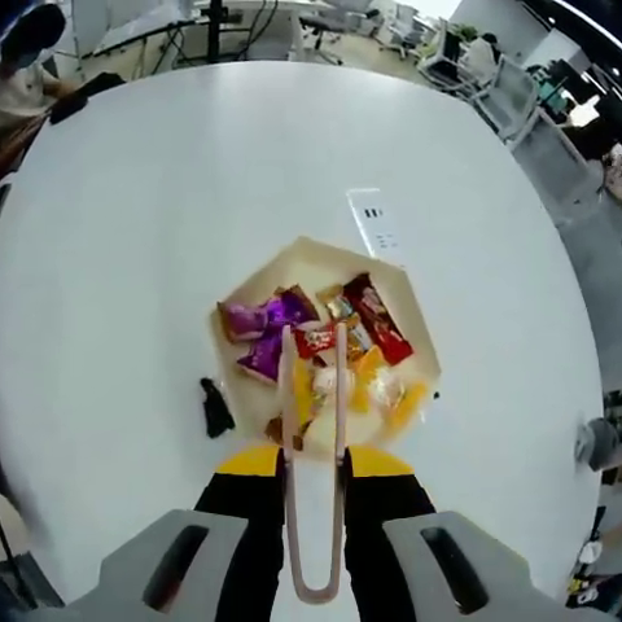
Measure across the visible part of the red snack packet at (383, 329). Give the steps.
Real size ≈ 9.4 cm
Edge pixels: (352, 278), (401, 359)
Size in pixels = √((401 - 352)² + (359 - 278)²) = 95 px
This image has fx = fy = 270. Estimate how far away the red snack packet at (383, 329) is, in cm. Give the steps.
Distance from the camera = focal length · real size / size in pixels = 270 · 9.4 / 95 = 26.7 cm
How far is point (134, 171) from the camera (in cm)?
26.3
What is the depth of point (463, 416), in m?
0.278
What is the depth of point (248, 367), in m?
0.224
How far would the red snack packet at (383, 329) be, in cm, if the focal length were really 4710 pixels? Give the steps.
Distance from the camera = focal length · real size / size in pixels = 4710 · 9.4 / 95 = 466.0 cm
